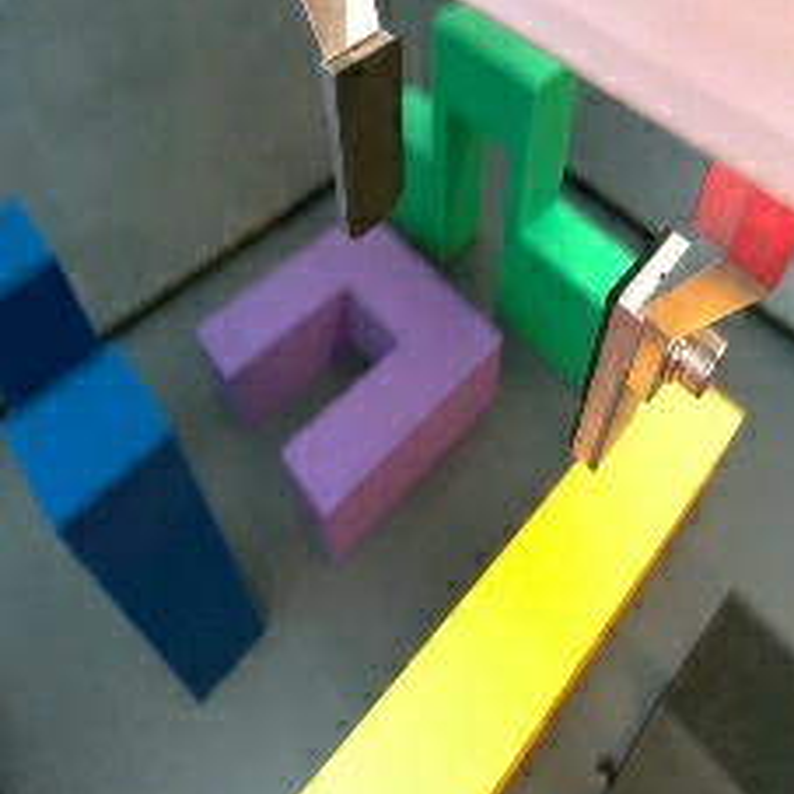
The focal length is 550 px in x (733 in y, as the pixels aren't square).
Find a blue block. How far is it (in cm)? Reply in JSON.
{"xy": [99, 456], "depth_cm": 13.1}
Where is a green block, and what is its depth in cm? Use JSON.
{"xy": [557, 271], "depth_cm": 25.0}
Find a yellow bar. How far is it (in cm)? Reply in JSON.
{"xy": [431, 760], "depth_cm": 15.9}
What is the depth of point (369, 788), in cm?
15.5
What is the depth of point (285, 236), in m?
0.32
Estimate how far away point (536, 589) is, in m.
0.18
